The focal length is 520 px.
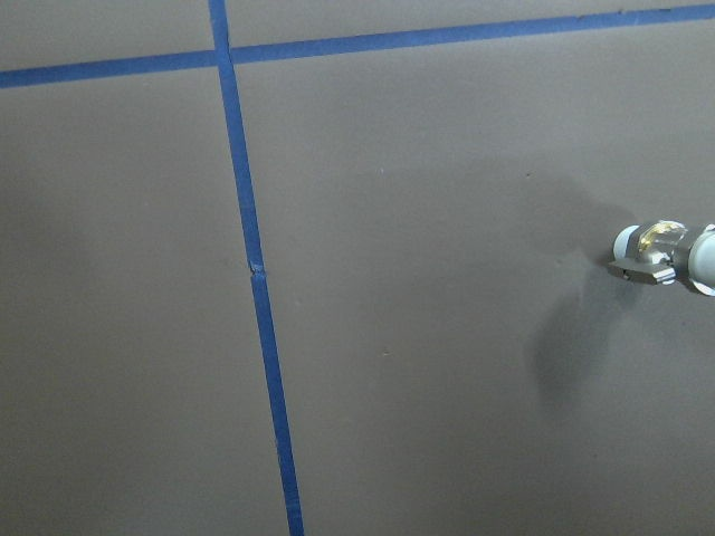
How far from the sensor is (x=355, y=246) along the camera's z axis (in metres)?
0.345

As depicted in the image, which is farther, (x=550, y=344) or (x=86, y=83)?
(x=550, y=344)

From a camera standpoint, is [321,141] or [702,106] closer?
[321,141]

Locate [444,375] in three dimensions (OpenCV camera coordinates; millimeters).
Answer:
(60, 73, 363)

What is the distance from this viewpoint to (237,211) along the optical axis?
1.091 ft

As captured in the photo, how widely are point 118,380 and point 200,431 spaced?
0.204ft

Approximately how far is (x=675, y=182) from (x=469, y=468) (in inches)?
9.90

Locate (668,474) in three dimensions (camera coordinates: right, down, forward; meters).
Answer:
(0.237, 0.155, 0.395)

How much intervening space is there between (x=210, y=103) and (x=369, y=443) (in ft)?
0.815

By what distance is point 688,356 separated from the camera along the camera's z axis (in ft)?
1.266

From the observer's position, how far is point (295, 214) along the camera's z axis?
33.8 centimetres

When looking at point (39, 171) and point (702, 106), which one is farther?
point (702, 106)

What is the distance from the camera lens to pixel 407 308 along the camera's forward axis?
35.4 centimetres

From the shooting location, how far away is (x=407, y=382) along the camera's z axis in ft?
1.180

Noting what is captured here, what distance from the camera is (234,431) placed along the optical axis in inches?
13.69

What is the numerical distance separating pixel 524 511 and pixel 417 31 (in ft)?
1.134

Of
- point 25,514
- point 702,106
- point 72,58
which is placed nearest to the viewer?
point 72,58

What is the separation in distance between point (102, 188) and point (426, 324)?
8.88 inches

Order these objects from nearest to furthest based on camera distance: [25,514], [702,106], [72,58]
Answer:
[72,58] → [25,514] → [702,106]

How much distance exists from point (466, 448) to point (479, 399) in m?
0.037

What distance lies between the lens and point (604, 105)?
356 mm

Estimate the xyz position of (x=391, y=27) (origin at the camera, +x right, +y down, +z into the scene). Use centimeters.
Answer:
(2.1, -15.6, 33.2)

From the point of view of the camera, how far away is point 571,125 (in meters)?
0.355
